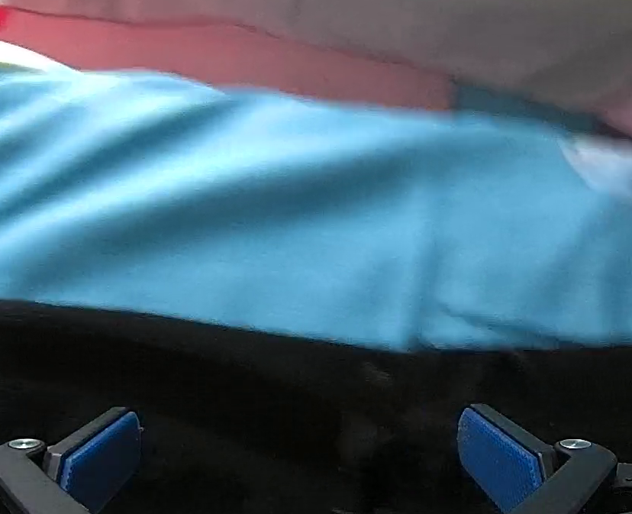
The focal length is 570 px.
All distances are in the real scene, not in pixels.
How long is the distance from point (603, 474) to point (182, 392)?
0.480 feet

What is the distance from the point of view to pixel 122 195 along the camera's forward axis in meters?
0.248

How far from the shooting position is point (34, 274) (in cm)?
22.3

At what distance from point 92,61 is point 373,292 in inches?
24.98

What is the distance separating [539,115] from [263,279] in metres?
0.587

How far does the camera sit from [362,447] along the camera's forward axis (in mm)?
190

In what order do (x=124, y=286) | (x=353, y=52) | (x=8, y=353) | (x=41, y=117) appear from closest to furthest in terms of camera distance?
(x=8, y=353), (x=124, y=286), (x=41, y=117), (x=353, y=52)

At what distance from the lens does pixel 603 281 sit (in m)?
0.236

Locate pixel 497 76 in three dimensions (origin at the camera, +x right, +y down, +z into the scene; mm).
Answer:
(227, -225, 663)

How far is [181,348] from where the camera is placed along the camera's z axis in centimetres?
20.0

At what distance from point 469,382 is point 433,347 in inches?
0.82

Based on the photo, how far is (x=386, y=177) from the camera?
10.56 inches

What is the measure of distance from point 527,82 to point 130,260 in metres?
0.594

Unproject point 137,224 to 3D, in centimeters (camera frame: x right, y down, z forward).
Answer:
(-7.8, -1.5, 24.1)

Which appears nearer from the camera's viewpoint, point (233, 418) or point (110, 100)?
point (233, 418)

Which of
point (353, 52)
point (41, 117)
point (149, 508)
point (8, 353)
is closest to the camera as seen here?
point (149, 508)

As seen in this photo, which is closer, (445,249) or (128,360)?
(128,360)

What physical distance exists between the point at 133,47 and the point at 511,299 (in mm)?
629

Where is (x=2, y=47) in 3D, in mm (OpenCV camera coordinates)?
(-241, -165, 373)

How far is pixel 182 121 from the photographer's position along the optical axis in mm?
290

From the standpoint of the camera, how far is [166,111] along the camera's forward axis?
291 mm

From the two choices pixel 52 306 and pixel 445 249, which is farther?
pixel 445 249

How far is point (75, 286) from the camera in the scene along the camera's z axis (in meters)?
0.223
